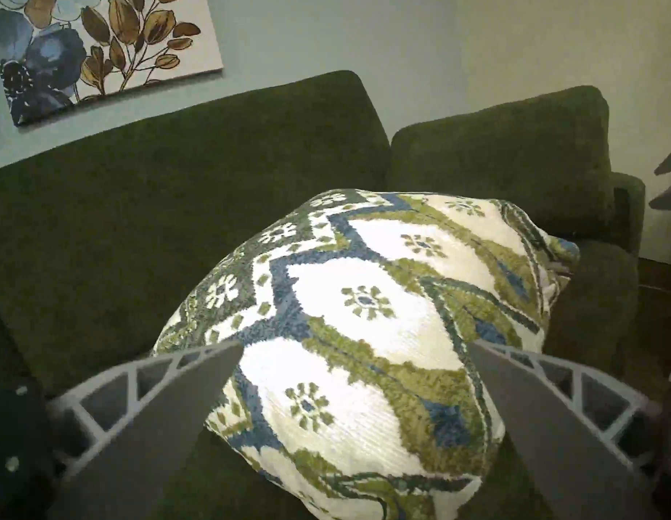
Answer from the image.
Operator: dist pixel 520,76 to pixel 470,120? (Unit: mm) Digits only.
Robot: 1079
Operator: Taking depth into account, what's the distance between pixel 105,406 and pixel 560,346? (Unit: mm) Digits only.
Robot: 530
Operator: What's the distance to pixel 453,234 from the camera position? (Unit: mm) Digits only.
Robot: 318
